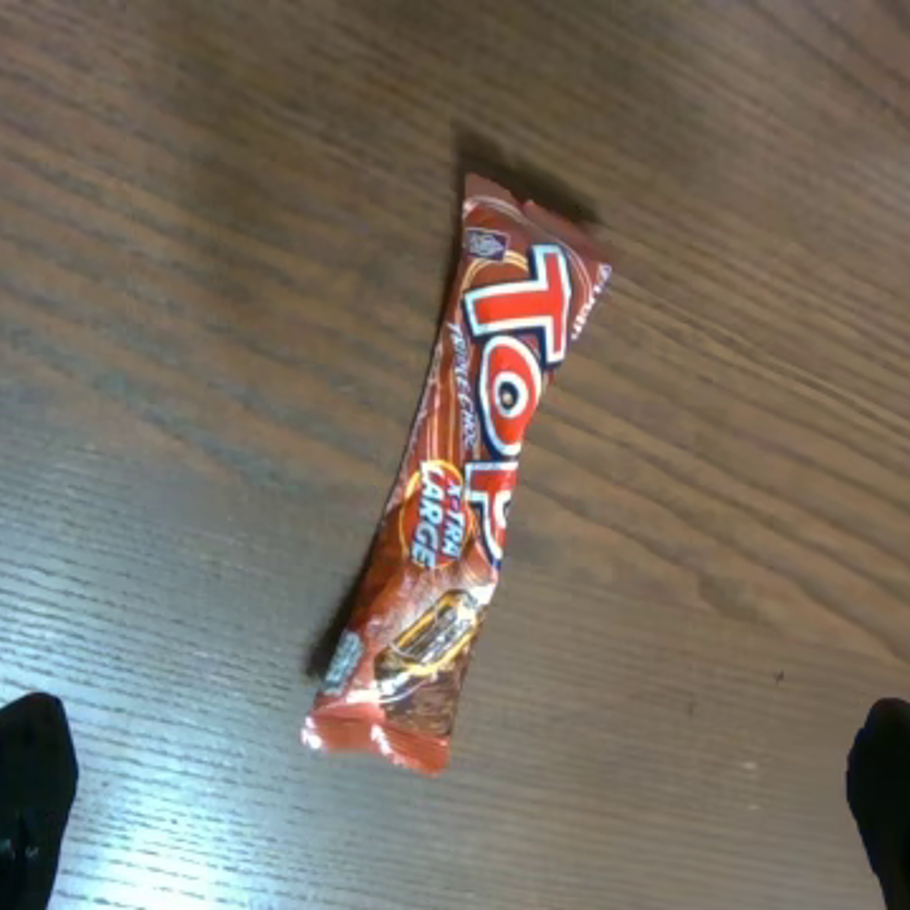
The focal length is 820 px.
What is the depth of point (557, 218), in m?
0.24
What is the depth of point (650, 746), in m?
0.30
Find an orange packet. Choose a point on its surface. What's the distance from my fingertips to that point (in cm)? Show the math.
Where the fingertips would meet: pixel (448, 747), depth ≈ 9.5 cm
Orange packet: pixel (532, 274), depth ≈ 22.4 cm
Forward = object depth - fingertip depth = 22.4 - 9.5 = 12.9 cm
Right of the fingertips ≈ 2.1 cm
Down from the fingertips ≈ -8.3 cm
Total distance = sqrt(forward^2 + right^2 + down^2) = sqrt(12.9^2 + 2.1^2 + (-8.3)^2) = 15.5 cm
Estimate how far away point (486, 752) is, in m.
0.28
